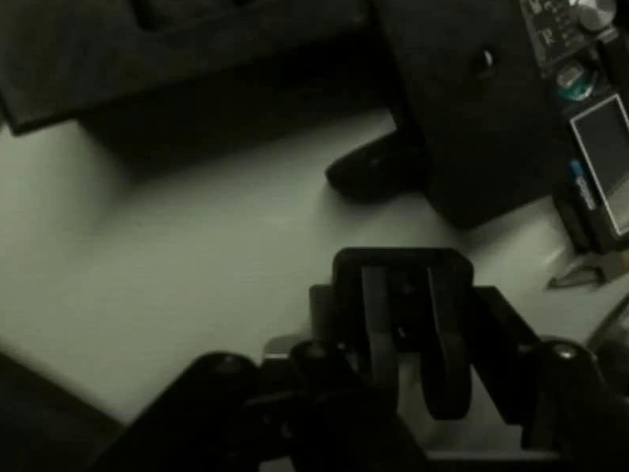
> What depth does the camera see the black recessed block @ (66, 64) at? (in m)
0.120
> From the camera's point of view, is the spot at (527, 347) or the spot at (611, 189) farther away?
spot at (611, 189)
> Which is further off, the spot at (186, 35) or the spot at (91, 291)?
spot at (91, 291)
